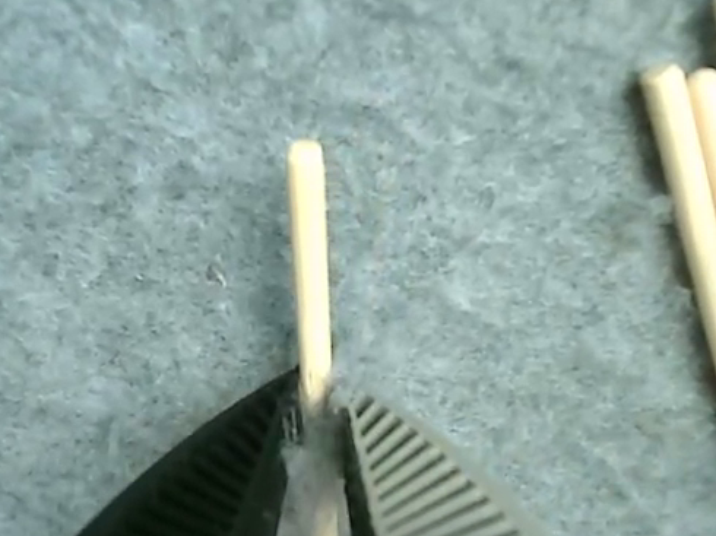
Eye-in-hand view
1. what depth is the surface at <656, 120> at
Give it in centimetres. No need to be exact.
Around 11 cm.
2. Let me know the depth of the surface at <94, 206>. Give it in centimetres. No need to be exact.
Around 12 cm.
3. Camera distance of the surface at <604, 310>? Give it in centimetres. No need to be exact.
Around 12 cm.
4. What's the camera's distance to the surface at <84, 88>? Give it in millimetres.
Around 109 mm.
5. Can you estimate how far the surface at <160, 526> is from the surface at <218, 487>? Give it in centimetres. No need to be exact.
Around 1 cm.
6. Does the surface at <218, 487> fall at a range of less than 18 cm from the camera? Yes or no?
Yes.
